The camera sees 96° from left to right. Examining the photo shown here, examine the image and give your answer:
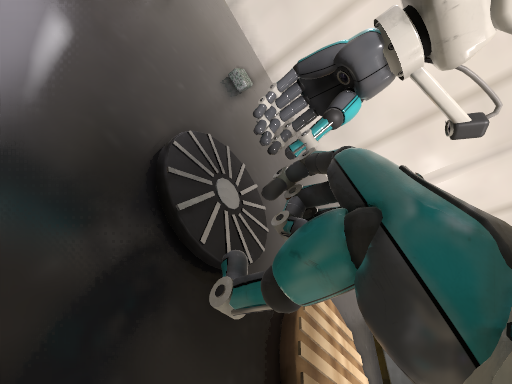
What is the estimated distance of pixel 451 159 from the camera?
565 millimetres

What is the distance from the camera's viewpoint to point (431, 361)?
0.038m

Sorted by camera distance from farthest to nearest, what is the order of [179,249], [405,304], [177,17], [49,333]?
[177,17]
[179,249]
[49,333]
[405,304]

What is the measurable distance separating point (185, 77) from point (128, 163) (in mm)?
122

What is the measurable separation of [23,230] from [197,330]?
7.7 centimetres

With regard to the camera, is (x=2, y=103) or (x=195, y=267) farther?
(x=195, y=267)

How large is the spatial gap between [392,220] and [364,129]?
0.604 m

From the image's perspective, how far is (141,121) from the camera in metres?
0.135

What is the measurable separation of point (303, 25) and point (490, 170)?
1.835ft

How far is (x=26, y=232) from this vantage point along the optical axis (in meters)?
0.072

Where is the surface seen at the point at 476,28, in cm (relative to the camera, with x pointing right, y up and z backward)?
(11.7, 8.7, -12.3)

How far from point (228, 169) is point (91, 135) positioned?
88 millimetres

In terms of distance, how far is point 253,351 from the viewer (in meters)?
0.131

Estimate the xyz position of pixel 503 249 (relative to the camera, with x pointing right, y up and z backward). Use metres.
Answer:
(0.041, -0.010, -0.038)

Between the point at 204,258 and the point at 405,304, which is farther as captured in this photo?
the point at 204,258

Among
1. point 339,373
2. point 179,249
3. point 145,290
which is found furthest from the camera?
point 339,373

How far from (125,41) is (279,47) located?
1.565 ft

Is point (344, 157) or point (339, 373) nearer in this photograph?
point (344, 157)

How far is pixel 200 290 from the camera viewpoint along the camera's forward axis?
0.118 meters

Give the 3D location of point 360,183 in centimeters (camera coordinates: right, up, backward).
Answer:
(2.9, 0.2, -6.4)

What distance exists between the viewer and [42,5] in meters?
0.112

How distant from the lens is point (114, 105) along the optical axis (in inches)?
4.84

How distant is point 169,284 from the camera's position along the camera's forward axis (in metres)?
0.105
